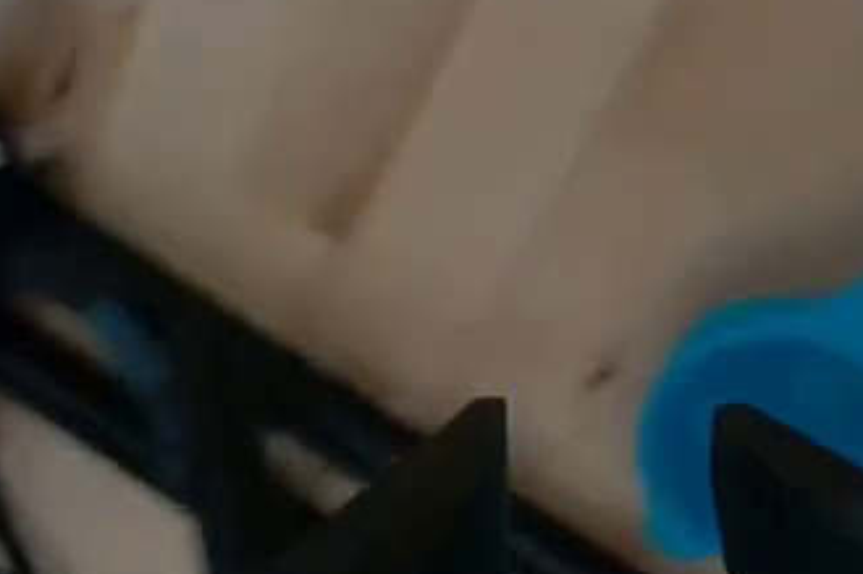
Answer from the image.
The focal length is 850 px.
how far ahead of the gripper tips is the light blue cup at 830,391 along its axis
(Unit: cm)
Roughly 10.1 cm.
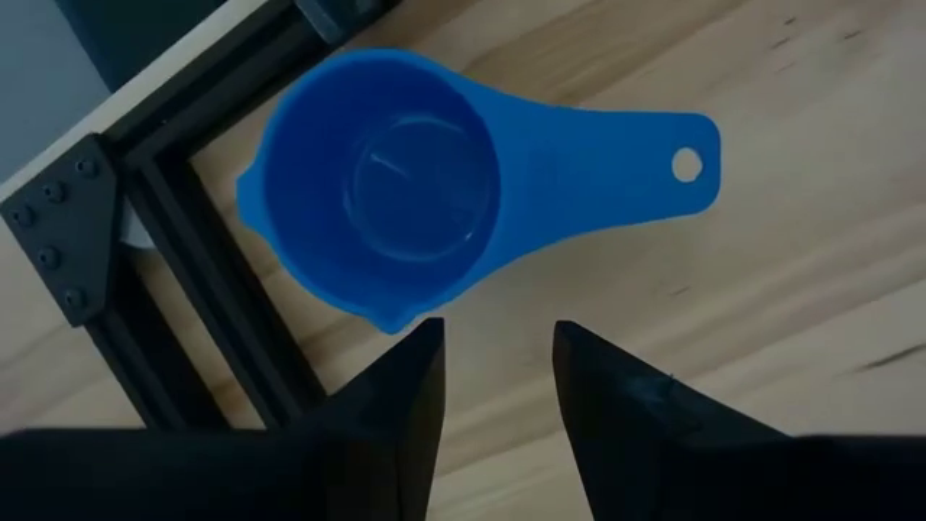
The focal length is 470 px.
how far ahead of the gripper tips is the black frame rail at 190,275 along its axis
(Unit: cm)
Roughly 8.1 cm.
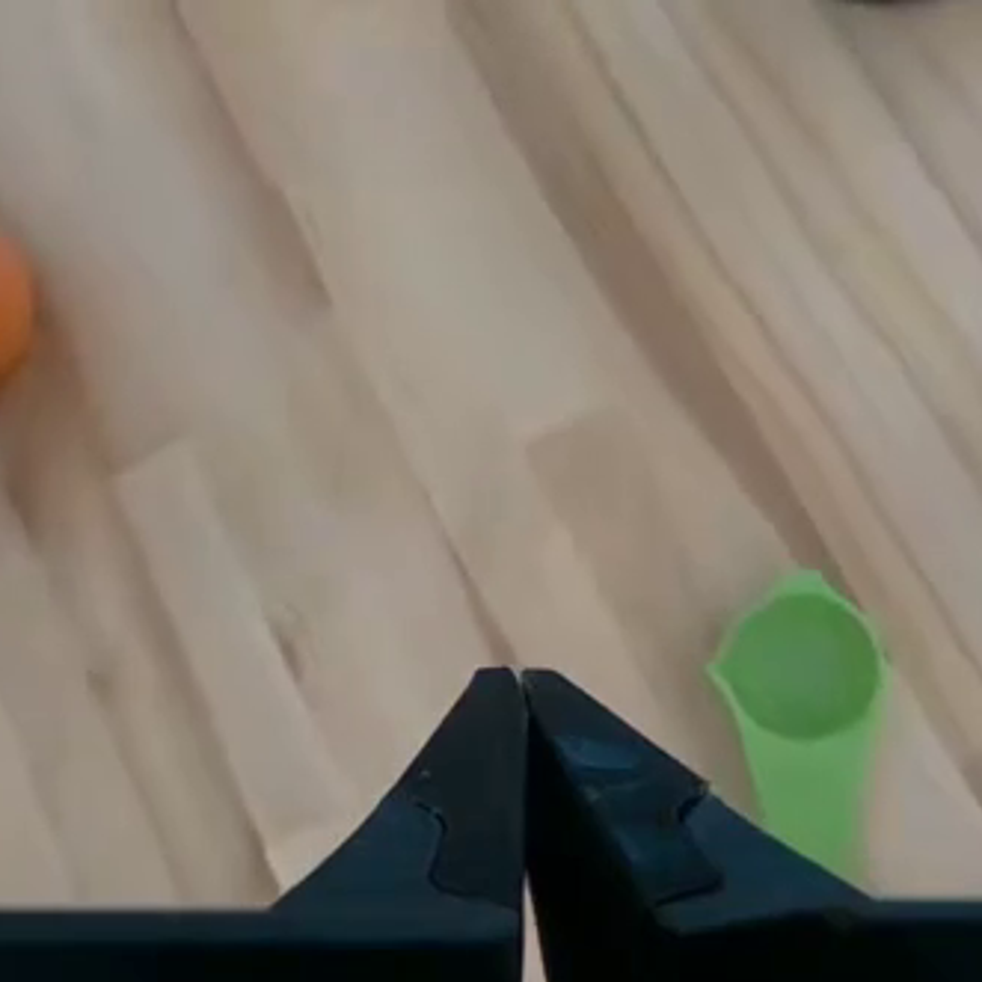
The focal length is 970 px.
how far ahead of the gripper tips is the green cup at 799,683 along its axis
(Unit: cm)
Roughly 24.3 cm.
